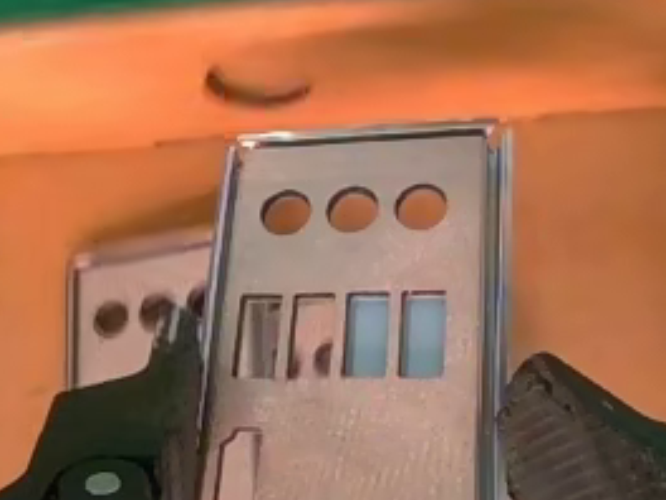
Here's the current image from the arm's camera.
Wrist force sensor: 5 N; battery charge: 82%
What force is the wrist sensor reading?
The wrist force sensor reads 5 N.
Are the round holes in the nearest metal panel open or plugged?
Open
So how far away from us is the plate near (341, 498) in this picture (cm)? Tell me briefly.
The camera is separated from the plate near (341, 498) by 15cm.
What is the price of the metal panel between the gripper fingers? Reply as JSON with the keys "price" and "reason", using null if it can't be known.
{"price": null, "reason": "The photo doesn't show what the panel costs."}
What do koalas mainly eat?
Koalas mainly eat eucalyptus leaves.
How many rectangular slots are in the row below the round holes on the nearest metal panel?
Four slots
